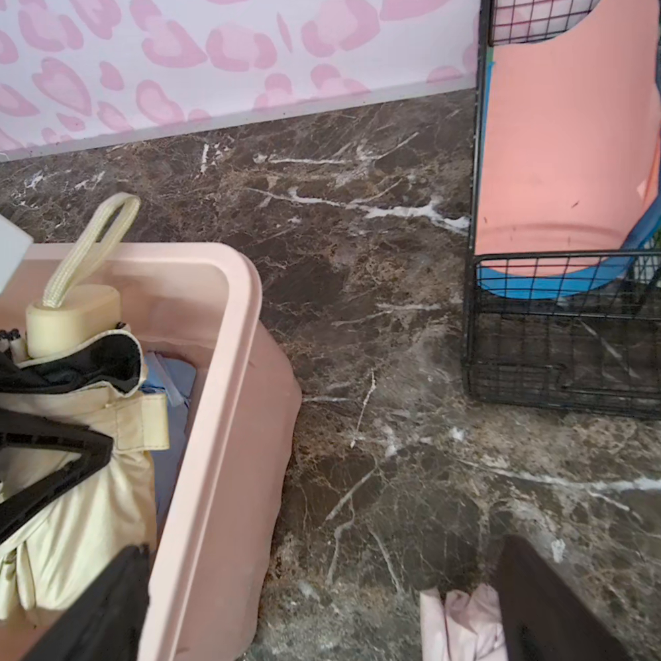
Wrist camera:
The camera sees the cream umbrella at (x=105, y=518) at a depth of 23.0 cm.
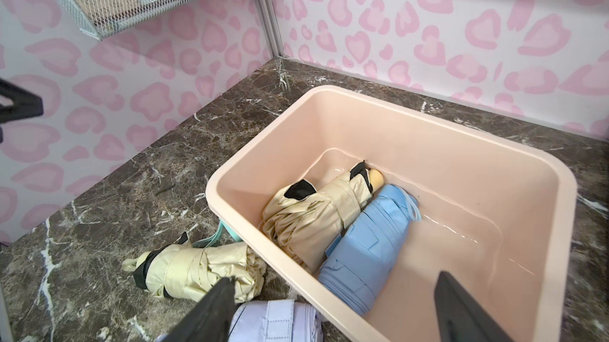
The camera sees the blue umbrella at (x=368, y=246) at a depth of 28.8 cm.
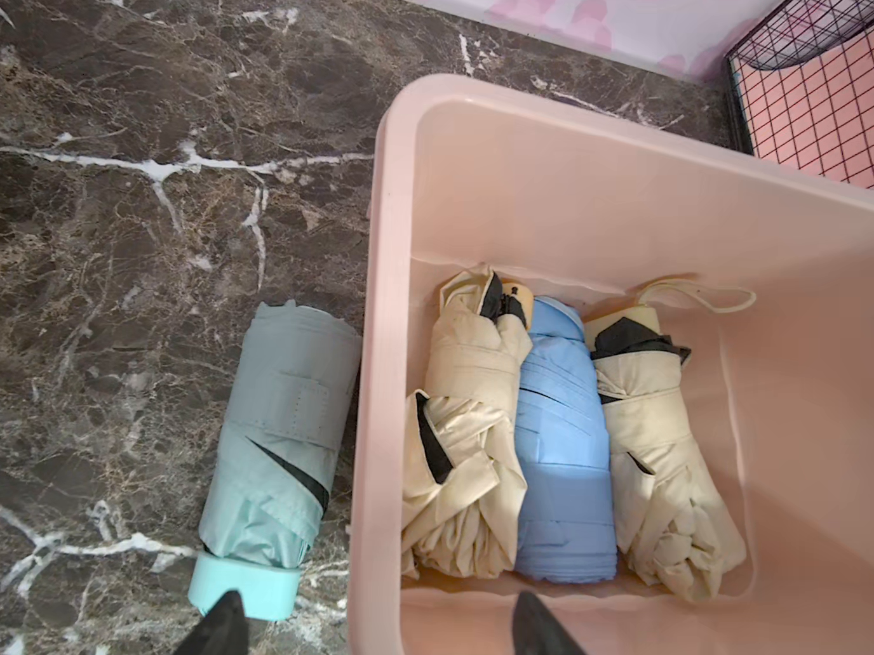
The camera sees the storage box at (x=380, y=323) at a depth of 13.6 cm.
